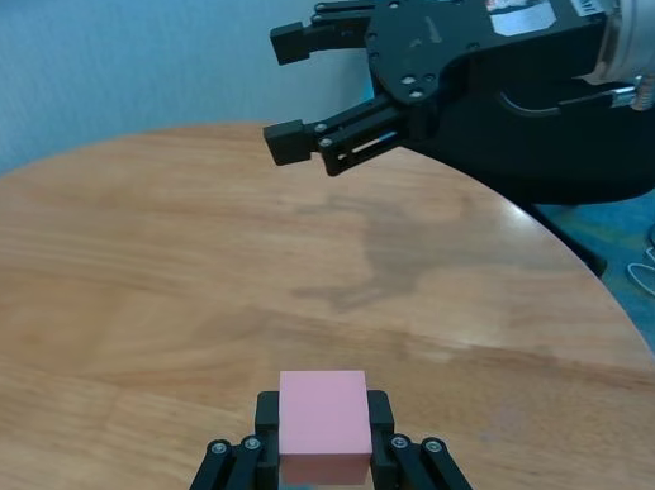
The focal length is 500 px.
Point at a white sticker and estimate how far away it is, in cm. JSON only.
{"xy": [518, 9], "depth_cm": 21.8}
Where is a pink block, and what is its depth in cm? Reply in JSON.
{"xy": [324, 427], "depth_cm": 15.9}
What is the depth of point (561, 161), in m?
0.962
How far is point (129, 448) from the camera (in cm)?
27.5
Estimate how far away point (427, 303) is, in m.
0.331
